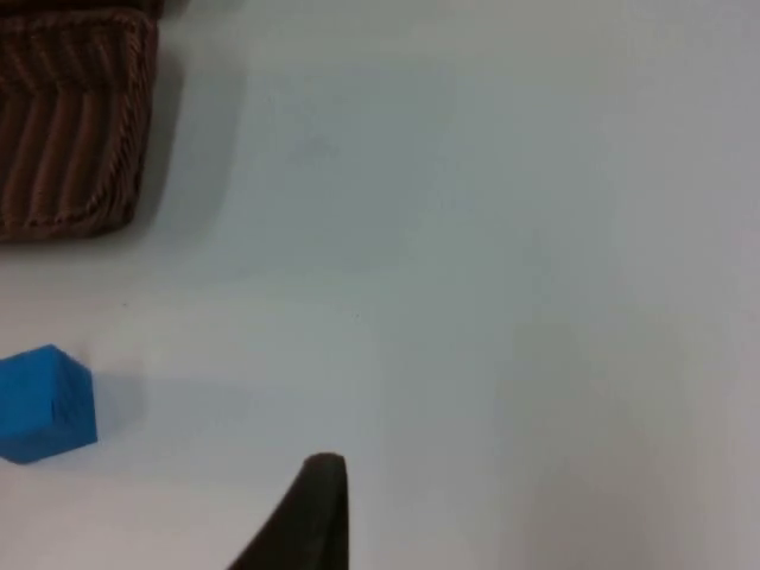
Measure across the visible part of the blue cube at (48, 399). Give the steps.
Actual span ≈ 6.8 cm
Endpoints: (48, 346), (48, 456)
Span in the image = 456 − 346 = 110 px
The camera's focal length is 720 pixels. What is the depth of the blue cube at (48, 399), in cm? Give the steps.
Depth = focal length × actual span / span in the image = 720 × 6.8 / 110 = 44.5 cm
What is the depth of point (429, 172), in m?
0.511
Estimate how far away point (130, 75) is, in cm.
50.5
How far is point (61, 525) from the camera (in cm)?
43.0
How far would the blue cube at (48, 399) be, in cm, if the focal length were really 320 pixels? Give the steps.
Depth = focal length × actual span / span in the image = 320 × 6.8 / 110 = 19.8 cm
